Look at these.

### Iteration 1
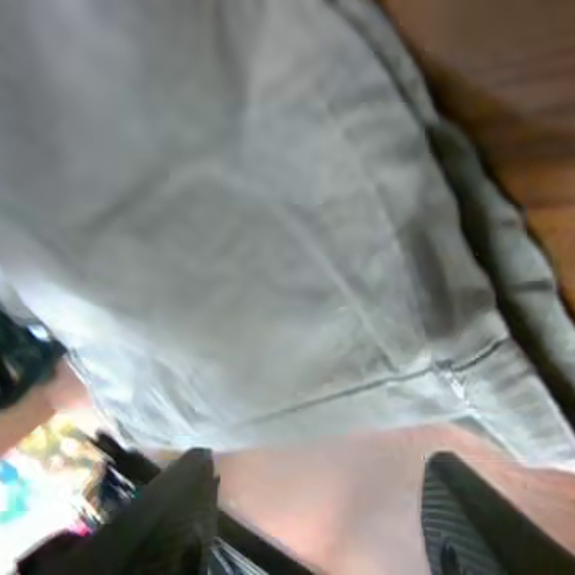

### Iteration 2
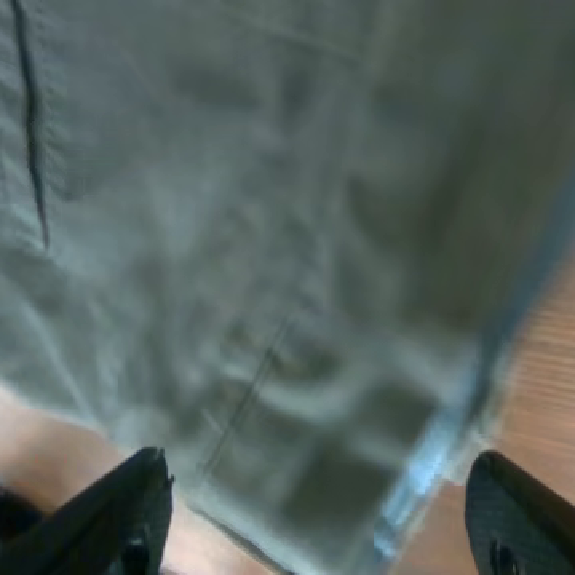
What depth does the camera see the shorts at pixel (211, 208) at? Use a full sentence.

The depth of the shorts at pixel (211, 208) is 13.7 centimetres.

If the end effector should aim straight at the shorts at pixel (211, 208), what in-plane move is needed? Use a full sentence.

Before approaching the shorts at pixel (211, 208), the arm must first move 2.8 centimetres to the left and 3.3 centimetres up.

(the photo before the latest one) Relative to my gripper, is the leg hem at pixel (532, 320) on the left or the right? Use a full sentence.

Aligning the TCP with the leg hem at pixel (532, 320) requires a shift to the right.

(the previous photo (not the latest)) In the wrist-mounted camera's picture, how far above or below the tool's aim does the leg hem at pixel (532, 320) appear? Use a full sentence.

In the wrist camera image, the vertical offset of the leg hem at pixel (532, 320) from the gripper's pointing line is 1.0 centimetres up.

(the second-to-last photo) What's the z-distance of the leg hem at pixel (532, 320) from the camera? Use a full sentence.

From the lens, the leg hem at pixel (532, 320) is about 12.8 centimetres away.

